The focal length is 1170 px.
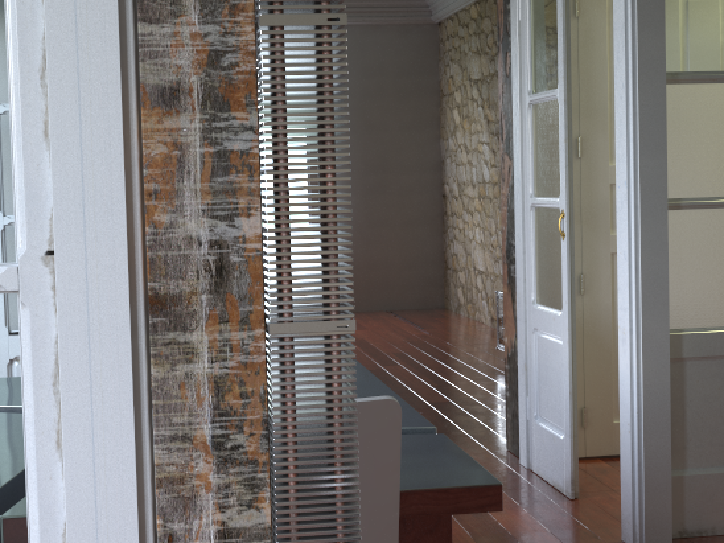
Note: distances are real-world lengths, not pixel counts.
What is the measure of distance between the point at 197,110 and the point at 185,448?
44cm

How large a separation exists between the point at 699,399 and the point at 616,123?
1.01m

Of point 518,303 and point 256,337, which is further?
point 518,303

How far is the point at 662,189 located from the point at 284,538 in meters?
2.70

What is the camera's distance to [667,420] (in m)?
4.00

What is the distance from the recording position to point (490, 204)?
32.4 feet

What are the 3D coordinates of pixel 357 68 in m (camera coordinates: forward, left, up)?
(11.28, 0.05, 1.97)

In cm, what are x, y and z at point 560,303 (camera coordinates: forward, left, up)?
(471, -79, -13)

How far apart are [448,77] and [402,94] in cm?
52

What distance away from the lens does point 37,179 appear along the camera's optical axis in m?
1.50

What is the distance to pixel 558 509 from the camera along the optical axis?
453 centimetres

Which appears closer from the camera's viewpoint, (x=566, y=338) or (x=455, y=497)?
(x=455, y=497)

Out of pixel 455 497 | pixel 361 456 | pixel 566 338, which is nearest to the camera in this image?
pixel 361 456

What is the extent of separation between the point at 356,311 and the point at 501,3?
6387 millimetres

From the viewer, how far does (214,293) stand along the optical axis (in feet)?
5.00

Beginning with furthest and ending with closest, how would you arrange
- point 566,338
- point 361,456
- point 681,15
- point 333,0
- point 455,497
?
point 566,338, point 681,15, point 455,497, point 361,456, point 333,0

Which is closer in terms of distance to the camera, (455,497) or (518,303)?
(455,497)

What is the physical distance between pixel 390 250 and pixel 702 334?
7432mm

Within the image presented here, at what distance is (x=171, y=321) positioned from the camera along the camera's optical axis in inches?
59.7

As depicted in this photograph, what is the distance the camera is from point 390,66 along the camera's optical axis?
37.2 feet

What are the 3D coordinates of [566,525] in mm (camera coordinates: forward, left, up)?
(4325, -742, -924)

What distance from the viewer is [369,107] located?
11.3 metres

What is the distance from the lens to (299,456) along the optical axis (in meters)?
1.53
